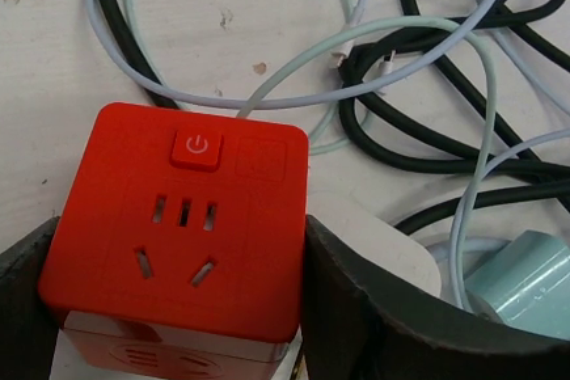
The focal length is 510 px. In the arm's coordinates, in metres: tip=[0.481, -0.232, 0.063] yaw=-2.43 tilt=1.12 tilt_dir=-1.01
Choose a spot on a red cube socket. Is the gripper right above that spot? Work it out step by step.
Red cube socket: at (172, 275)
Spot straight below the gripper: (183, 223)
Offset right in the picture ≈ -0.011 m
Offset up in the picture ≈ -0.014 m
Picture right, in the arm's axes = (cos(yaw), sin(yaw)) = (cos(-2.43), sin(-2.43)) = (-0.757, -0.653)
Picture up, in the arm's axes = (-sin(yaw), cos(yaw)) = (0.653, -0.757)
Move = offset right * picture right + offset up * picture up = -0.011 * (-0.757, -0.653) + (-0.014) * (0.653, -0.757) = (-0.001, 0.018) m
Goal = tip + move = (0.481, -0.232) + (-0.001, 0.018) = (0.480, -0.214) m
Length of the move = sqrt((-0.001)^2 + 0.018^2) = 0.018 m
Lined up (within 0.02 m)? 0.018 < 0.02, so yes
